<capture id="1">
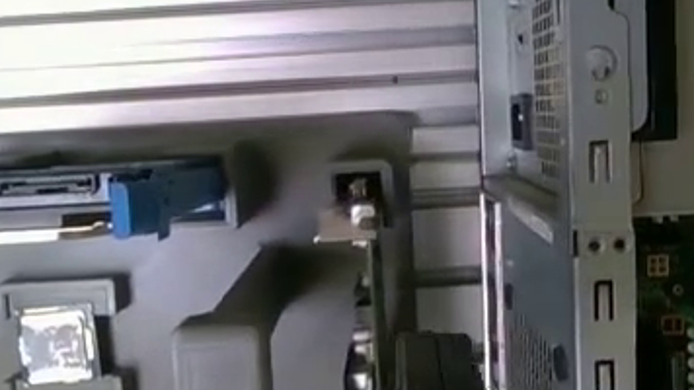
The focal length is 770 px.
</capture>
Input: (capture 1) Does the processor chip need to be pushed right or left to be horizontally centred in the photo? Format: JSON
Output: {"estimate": "right"}
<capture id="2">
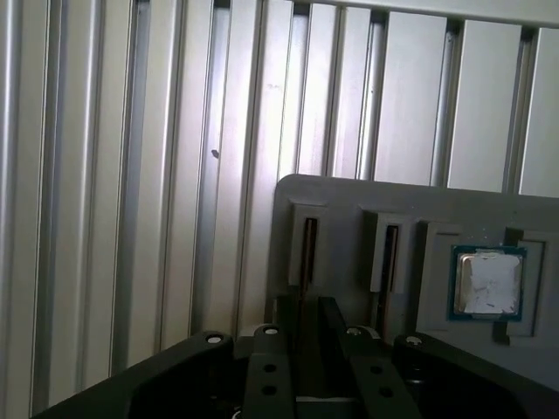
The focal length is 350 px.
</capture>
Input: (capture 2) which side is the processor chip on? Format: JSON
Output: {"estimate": "right"}
